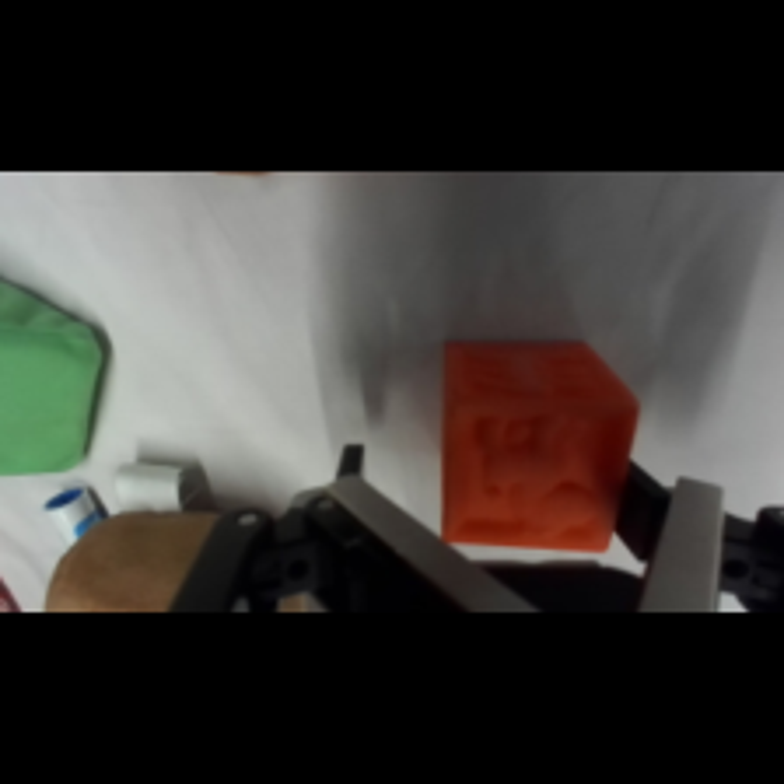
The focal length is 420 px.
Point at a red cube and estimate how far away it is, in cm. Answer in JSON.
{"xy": [537, 435], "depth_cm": 11.2}
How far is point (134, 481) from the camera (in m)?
0.180
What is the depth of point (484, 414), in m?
0.112
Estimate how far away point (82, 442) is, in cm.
18.9
